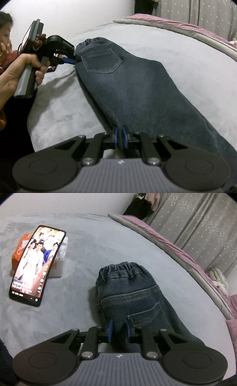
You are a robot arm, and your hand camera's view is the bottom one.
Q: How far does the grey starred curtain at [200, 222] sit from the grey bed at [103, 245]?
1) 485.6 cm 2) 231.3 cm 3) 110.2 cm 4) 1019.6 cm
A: 2) 231.3 cm
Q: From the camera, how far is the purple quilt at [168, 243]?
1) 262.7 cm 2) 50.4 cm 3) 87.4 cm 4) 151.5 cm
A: 3) 87.4 cm
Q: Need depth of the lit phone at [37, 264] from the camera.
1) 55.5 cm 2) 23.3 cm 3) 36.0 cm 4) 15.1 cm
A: 4) 15.1 cm
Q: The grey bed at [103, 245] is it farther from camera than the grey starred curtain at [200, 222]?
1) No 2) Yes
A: 1) No
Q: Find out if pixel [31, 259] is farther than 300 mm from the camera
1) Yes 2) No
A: 2) No
